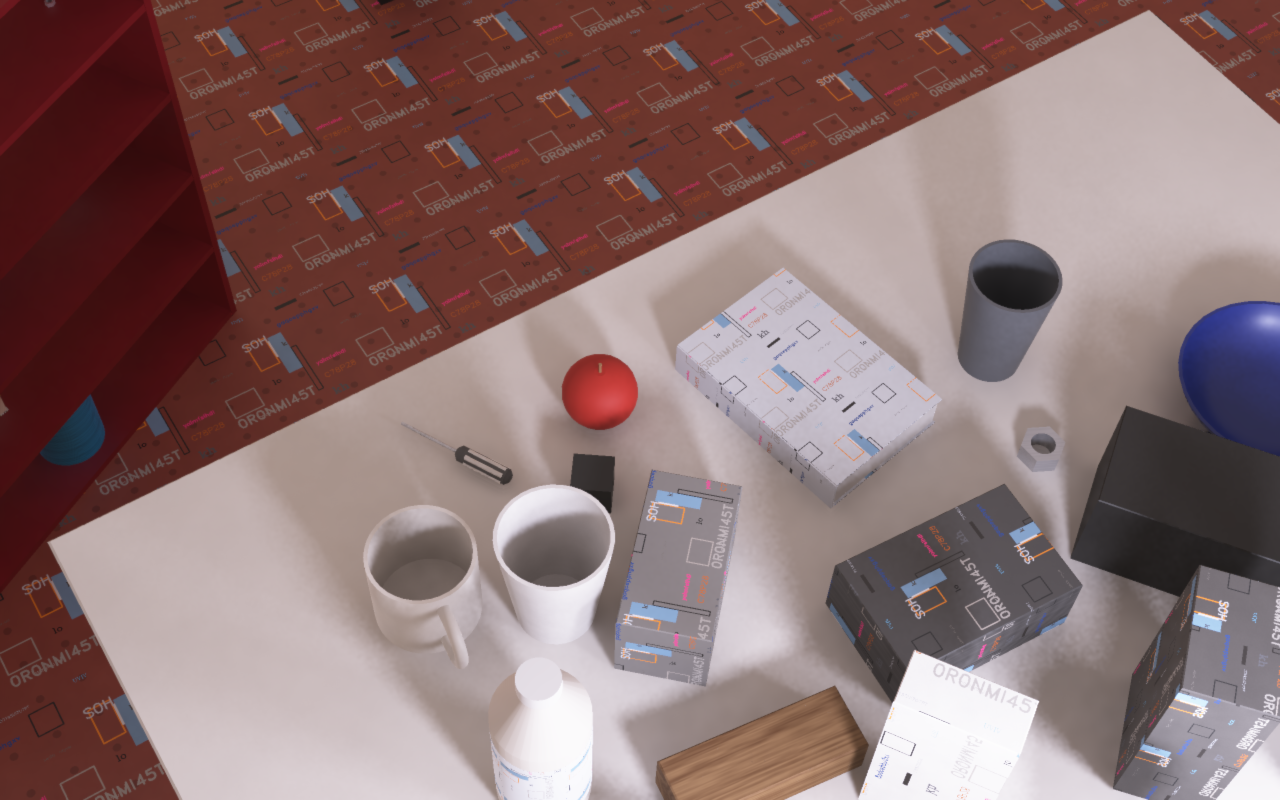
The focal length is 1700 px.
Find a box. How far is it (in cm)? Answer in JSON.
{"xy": [953, 589], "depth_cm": 124.9}
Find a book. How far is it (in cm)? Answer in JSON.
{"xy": [807, 386], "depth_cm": 138.1}
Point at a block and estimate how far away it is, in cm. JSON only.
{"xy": [594, 477], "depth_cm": 132.9}
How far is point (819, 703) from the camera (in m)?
1.22
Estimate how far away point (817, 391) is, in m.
1.38
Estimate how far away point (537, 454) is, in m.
1.38
